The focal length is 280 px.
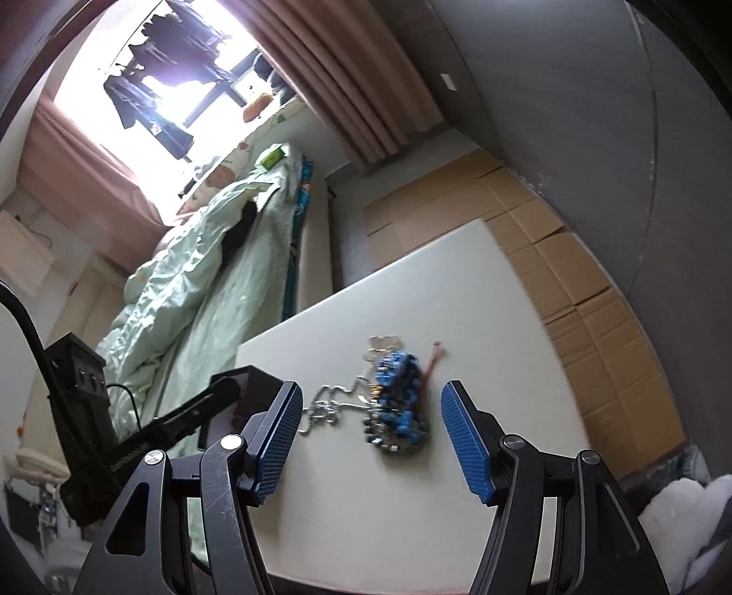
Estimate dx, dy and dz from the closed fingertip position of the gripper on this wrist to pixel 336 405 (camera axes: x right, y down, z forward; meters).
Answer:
(-0.037, 0.061, 0.162)

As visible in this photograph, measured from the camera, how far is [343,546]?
0.196 meters

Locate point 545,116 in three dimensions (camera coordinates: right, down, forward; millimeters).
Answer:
(421, -479, 450)

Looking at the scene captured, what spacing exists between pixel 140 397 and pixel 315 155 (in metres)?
1.542

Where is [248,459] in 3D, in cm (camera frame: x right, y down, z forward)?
(-3.7, 4.4, 7.3)

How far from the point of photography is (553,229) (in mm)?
701

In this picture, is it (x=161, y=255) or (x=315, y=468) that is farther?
(x=161, y=255)

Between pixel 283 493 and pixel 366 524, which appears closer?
pixel 366 524

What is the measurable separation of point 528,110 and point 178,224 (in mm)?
1999

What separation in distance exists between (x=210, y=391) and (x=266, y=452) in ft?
0.349

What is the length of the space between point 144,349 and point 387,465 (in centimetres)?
92.6

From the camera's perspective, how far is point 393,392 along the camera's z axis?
0.788ft

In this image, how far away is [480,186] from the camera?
0.968 metres

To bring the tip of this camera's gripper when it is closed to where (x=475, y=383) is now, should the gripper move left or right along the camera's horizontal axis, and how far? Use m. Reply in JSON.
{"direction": "right", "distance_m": 0.087}

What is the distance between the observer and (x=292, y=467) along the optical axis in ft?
0.911

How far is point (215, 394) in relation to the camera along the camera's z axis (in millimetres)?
157

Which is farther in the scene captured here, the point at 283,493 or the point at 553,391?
the point at 283,493

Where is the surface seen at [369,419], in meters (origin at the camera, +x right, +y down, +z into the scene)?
(0.000, 0.098, 0.255)

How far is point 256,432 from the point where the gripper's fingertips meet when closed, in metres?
0.060

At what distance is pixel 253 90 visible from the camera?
5.485 feet

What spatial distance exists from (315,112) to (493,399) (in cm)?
152.1

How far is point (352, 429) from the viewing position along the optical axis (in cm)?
26.6

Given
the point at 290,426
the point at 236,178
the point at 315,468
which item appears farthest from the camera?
the point at 236,178

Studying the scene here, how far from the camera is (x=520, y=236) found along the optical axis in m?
0.760

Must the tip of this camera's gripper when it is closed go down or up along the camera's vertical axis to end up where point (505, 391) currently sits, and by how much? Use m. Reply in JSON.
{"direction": "down", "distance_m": 0.024}

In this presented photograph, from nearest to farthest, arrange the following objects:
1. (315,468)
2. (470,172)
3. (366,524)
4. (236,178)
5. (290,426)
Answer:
(290,426) < (366,524) < (315,468) < (470,172) < (236,178)

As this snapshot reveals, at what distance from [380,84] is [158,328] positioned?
1477mm
